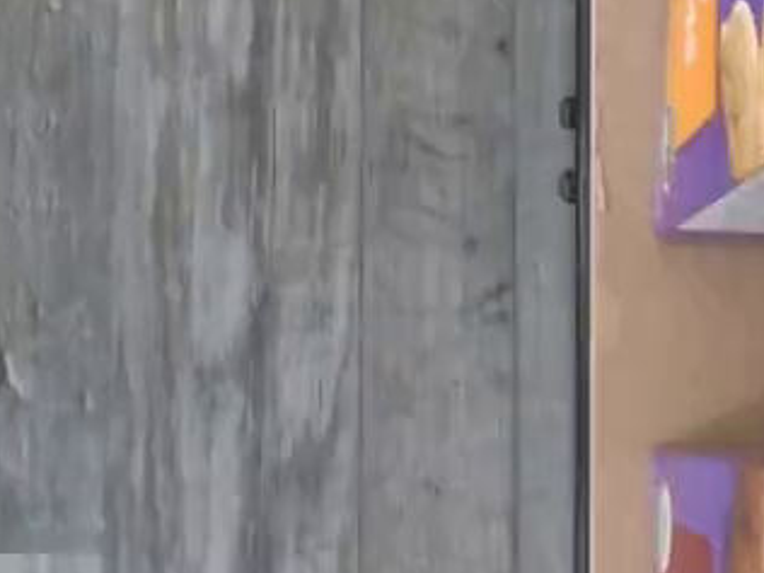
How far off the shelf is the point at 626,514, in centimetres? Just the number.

0.0

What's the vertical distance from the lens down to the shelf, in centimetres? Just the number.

37.9

